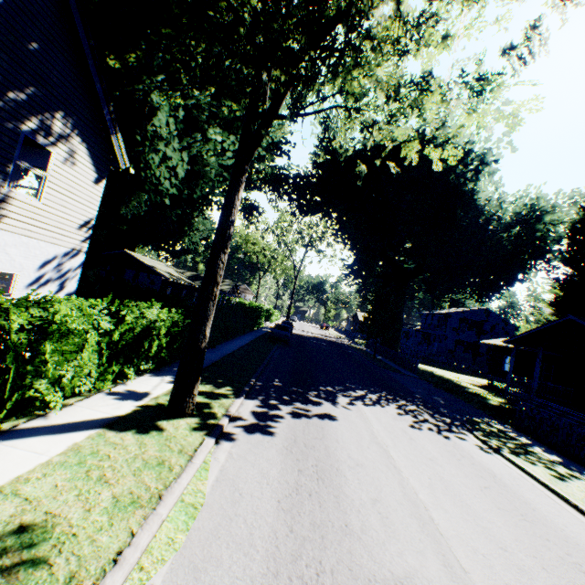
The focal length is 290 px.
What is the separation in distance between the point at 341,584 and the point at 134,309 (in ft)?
24.8

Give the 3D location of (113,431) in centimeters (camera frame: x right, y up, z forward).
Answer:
(-347, -270, 567)

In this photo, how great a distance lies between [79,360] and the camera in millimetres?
6289

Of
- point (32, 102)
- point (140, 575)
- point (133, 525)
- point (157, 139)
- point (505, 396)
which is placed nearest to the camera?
point (140, 575)

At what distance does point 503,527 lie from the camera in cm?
561

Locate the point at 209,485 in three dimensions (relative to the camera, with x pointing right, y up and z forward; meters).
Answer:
(-1.39, -3.25, 4.92)

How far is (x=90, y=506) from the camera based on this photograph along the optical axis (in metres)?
3.79

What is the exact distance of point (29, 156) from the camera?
33.7ft

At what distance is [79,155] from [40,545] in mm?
9908

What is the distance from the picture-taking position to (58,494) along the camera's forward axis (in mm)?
3885

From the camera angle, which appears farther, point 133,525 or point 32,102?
point 32,102

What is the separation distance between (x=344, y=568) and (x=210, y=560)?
5.73 feet

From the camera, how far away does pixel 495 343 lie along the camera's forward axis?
101 feet

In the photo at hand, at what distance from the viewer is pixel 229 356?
49.7ft

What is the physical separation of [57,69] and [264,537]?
1164 centimetres

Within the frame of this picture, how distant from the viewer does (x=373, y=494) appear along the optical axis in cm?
575

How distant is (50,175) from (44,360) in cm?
569

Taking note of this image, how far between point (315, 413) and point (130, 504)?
6.57m

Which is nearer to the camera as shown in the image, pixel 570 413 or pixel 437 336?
pixel 570 413

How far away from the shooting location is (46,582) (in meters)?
2.80

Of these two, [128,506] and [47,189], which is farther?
[47,189]

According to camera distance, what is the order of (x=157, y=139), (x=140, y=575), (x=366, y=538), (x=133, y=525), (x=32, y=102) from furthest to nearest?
(x=157, y=139) > (x=32, y=102) > (x=366, y=538) > (x=133, y=525) > (x=140, y=575)

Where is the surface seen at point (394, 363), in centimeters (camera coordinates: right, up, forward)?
(1082, -752, 3105)
